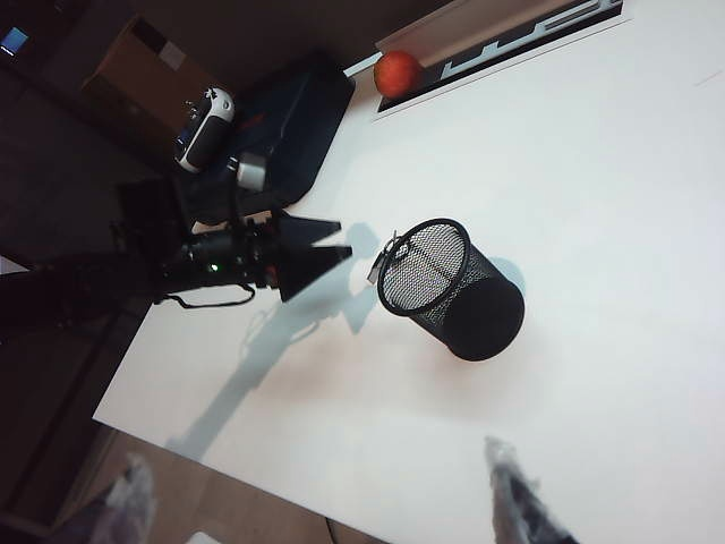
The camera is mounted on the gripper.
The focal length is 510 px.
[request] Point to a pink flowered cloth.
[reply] pink flowered cloth not visible
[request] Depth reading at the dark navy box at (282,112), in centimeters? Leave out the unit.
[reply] 84.5
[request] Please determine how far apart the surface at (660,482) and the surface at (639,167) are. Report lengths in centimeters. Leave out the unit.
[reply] 25.8
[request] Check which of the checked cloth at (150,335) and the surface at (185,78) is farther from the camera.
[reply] not in the image
